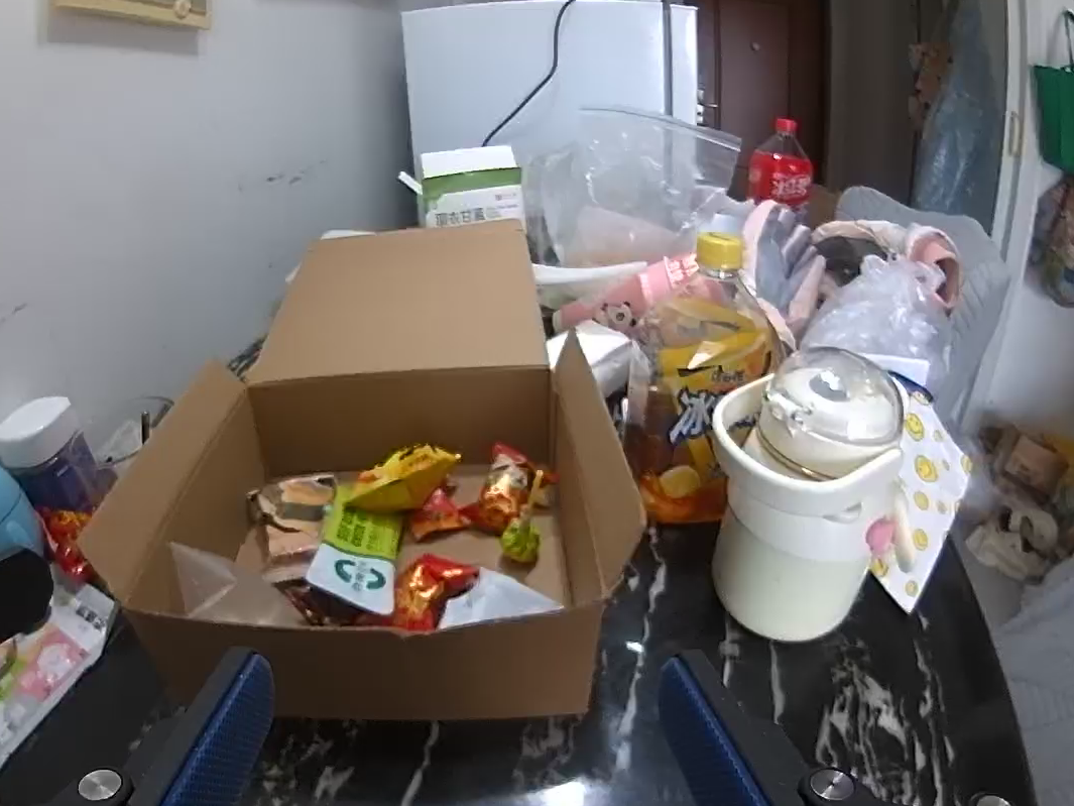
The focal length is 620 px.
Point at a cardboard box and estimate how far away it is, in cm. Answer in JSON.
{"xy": [397, 339], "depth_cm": 47.6}
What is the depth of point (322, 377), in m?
0.454
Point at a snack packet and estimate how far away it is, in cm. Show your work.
Position in the image: (403, 480)
Edges: (362, 509), (446, 451)
Apparent size = sqrt((446 - 362)^2 + (509 - 451)^2) = 102 px
True size: about 6.8 cm
Distance from the camera = focal length * true size / apparent size = 620 * 6.8 / 102 = 41.3 cm
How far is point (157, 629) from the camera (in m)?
0.275
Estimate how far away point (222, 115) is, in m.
0.626
